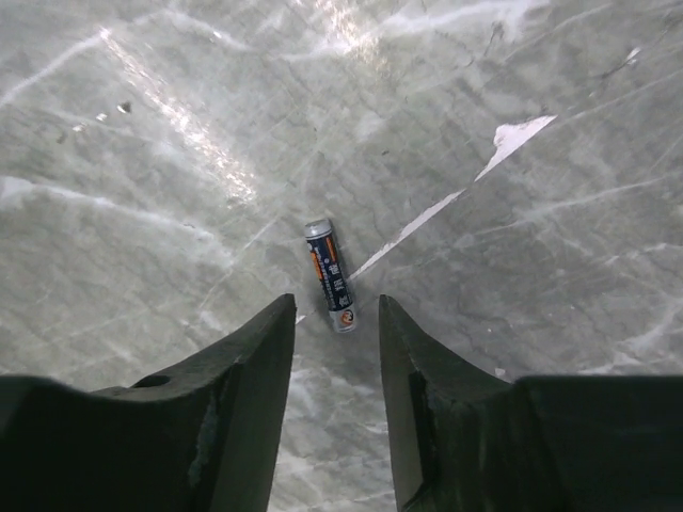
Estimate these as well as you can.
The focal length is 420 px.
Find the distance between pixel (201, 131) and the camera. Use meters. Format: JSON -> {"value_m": 0.149}
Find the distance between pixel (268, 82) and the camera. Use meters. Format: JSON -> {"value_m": 0.142}
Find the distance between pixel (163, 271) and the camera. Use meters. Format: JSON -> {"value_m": 0.168}
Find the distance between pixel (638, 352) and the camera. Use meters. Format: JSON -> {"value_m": 0.160}
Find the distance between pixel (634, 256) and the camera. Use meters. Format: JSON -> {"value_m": 0.149}
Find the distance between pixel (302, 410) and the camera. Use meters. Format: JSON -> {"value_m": 0.182}
